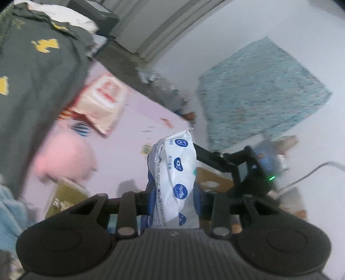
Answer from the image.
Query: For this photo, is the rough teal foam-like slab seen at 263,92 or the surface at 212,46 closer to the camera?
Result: Between the rough teal foam-like slab seen at 263,92 and the surface at 212,46, the lens is nearest to the rough teal foam-like slab seen at 263,92.
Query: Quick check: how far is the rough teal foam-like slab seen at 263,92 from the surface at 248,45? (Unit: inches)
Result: The rough teal foam-like slab seen at 263,92 and the surface at 248,45 are 33.3in apart.
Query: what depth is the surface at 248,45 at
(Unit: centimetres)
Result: Along the camera's viewing axis, the surface at 248,45 is 154.8cm out.
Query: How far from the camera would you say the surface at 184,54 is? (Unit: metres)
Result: The camera sees the surface at 184,54 at a depth of 1.778m.
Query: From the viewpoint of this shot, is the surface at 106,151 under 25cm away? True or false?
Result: false
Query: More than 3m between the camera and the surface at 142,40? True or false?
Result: false
